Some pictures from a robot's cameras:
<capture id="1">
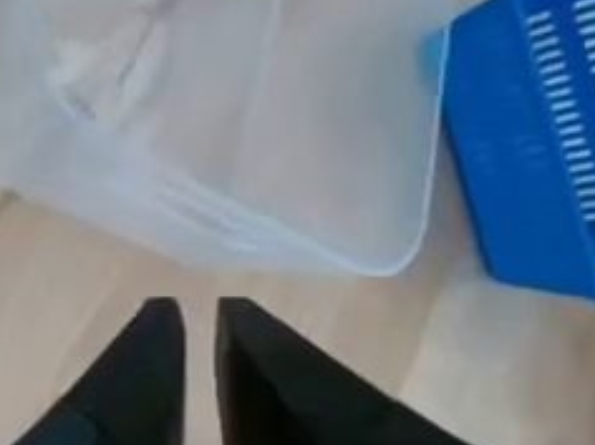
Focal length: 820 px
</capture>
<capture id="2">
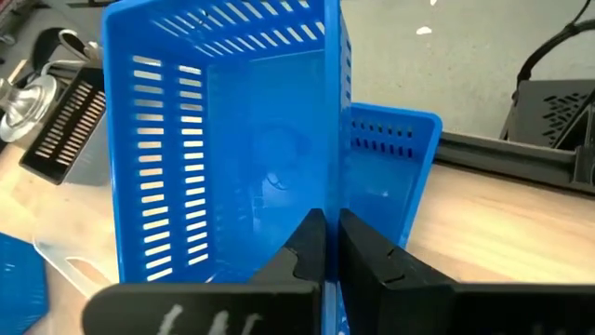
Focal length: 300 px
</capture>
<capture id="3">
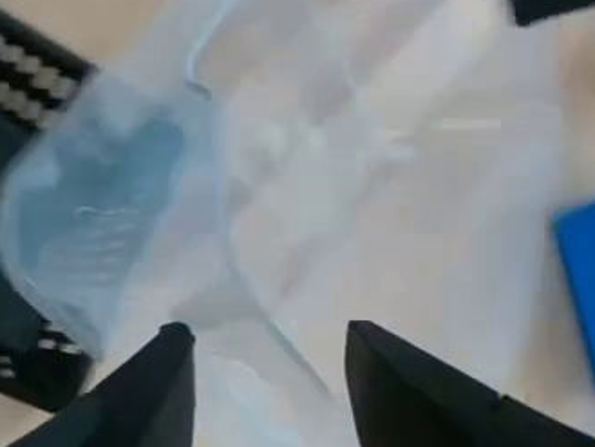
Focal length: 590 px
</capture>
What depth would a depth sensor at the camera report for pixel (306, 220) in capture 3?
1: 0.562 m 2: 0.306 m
2
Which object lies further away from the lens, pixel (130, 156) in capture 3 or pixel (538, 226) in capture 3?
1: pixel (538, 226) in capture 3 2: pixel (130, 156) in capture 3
1
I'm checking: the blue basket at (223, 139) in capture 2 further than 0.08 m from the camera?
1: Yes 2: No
1
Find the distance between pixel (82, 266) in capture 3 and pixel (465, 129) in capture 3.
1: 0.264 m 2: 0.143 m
1
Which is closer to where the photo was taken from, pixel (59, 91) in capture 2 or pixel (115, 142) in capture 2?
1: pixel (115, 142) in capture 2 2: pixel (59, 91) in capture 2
1
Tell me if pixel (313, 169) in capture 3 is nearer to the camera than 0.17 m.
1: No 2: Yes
1
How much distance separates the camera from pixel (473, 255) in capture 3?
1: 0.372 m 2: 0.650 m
1
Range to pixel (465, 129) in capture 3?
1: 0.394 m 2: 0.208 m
1
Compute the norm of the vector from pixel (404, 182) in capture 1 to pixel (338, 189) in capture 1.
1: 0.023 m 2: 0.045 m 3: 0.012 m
2
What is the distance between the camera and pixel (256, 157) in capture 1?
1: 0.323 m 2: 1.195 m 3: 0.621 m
1
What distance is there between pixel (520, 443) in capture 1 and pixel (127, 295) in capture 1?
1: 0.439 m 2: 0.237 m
2
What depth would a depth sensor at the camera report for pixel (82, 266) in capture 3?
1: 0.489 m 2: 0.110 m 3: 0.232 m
3
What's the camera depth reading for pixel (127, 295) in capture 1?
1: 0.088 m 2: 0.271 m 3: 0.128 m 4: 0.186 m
2
